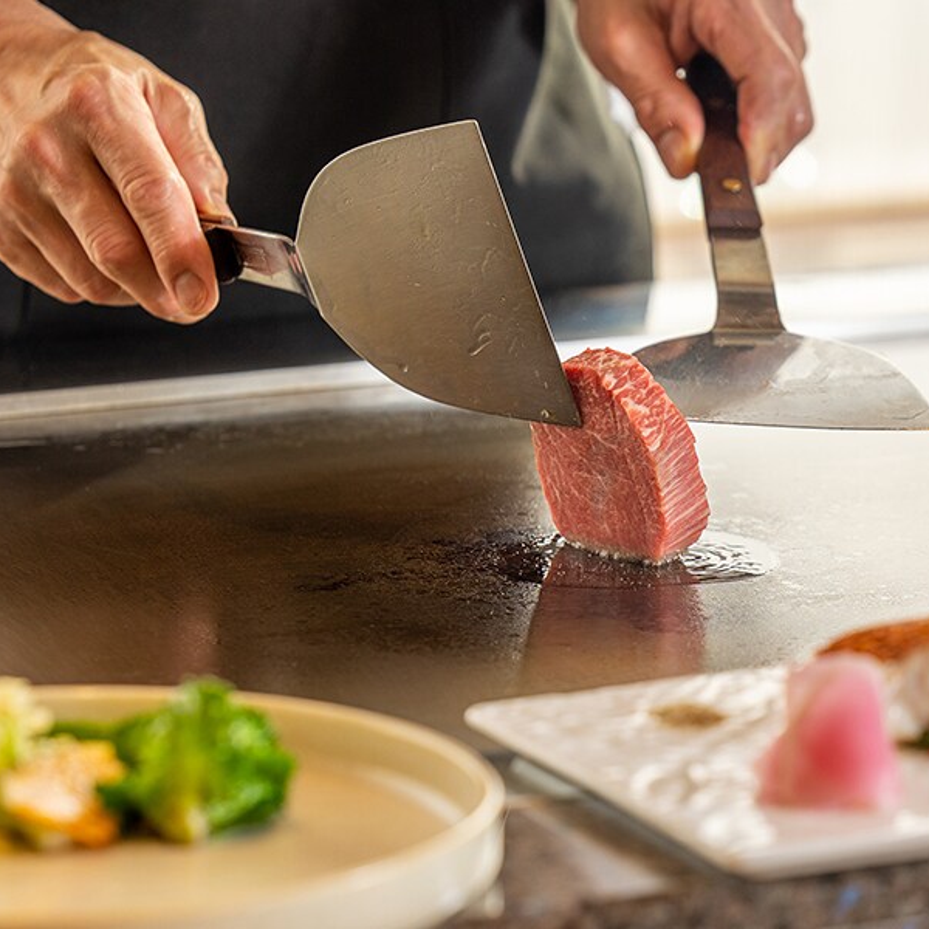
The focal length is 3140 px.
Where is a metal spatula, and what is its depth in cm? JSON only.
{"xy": [417, 273], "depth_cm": 103.8}
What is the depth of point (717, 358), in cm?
114.4
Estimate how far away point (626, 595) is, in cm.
99.1
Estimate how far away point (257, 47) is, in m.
1.44
